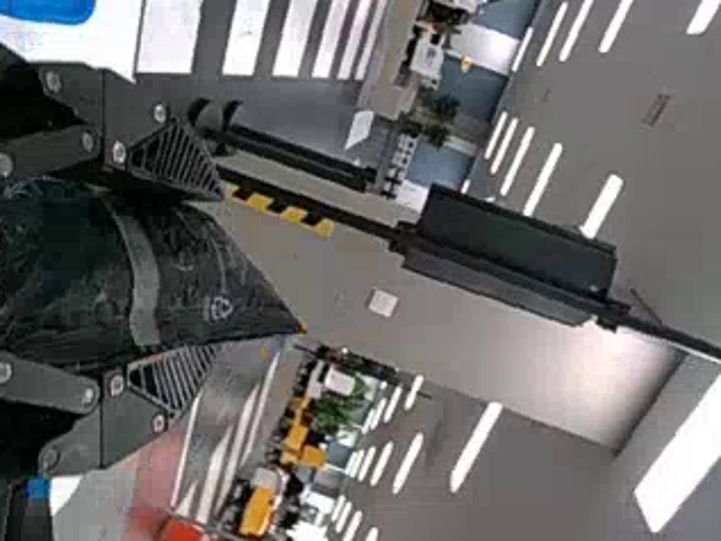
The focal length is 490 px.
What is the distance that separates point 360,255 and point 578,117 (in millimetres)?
4349

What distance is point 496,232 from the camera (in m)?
1.704

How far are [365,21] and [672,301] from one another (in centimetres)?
382.3

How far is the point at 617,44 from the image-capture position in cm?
509.7

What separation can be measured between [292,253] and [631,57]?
159.72 inches

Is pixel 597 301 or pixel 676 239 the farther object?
pixel 676 239

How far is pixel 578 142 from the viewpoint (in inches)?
206.84

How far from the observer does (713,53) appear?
3.120 m

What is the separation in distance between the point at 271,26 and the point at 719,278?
8.726ft

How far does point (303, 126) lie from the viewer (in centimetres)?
415.4

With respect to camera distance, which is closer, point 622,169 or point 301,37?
point 301,37

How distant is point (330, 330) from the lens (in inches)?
104.64

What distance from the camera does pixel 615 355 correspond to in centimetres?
242.0

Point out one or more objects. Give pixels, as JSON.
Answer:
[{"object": "bulging packet", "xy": [78, 276]}]

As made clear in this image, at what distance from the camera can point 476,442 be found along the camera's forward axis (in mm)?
4861

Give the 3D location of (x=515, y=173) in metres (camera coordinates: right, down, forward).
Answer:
(2.489, -1.558, 7.805)

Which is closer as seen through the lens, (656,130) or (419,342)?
(419,342)

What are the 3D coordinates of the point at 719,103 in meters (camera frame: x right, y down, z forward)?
(2.165, -1.010, 2.846)
